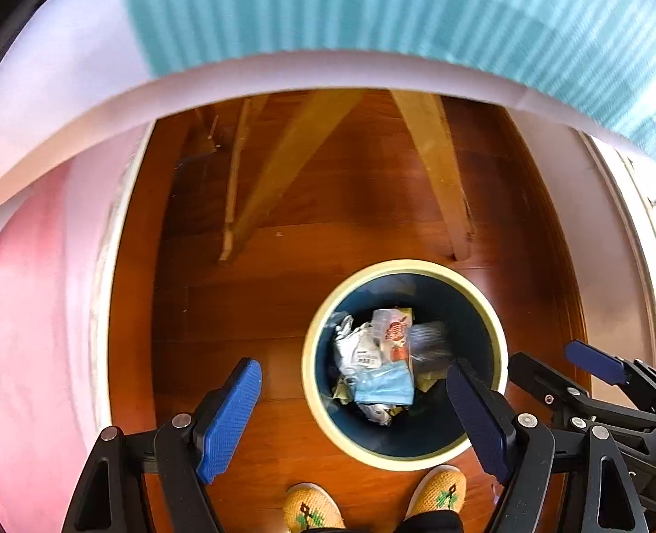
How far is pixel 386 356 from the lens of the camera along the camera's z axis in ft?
1.33

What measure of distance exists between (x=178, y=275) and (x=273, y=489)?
515mm

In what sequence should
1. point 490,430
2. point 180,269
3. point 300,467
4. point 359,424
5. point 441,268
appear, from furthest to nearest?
point 180,269 → point 300,467 → point 359,424 → point 441,268 → point 490,430

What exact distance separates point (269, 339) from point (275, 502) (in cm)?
36.2

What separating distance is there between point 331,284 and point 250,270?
0.580 feet

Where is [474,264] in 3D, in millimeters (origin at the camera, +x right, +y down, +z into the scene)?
(344, -9, 602)

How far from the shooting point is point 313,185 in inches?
25.88

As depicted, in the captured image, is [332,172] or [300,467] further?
[332,172]

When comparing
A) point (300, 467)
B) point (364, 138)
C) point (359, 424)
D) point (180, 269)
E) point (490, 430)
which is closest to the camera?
point (490, 430)

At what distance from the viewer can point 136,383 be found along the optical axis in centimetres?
32.9

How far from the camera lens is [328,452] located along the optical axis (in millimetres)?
476

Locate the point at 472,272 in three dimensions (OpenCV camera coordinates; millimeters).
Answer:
(334, 10, 596)

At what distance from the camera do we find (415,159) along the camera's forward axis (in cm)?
68.7

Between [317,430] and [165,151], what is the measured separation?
60.5cm

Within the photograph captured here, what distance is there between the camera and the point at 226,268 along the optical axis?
0.59 metres

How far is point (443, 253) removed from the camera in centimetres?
60.3

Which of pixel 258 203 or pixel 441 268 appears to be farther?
pixel 258 203

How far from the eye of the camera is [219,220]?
2.084 feet

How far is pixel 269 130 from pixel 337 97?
55.8 cm

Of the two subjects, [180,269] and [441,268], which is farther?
[180,269]

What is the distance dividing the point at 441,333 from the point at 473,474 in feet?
1.30

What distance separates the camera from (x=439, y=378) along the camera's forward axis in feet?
1.33

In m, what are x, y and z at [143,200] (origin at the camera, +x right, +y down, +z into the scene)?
(-0.290, -0.109, 0.366)
